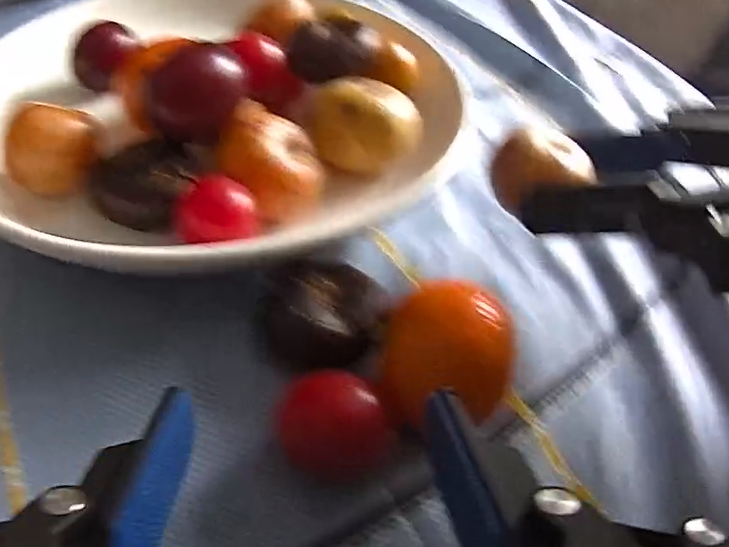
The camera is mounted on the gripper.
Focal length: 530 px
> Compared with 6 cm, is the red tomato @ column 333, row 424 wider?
No
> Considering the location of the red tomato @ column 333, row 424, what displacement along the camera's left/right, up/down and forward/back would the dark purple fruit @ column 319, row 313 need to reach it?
Right 0.3 cm; down 2.7 cm; back 2.7 cm
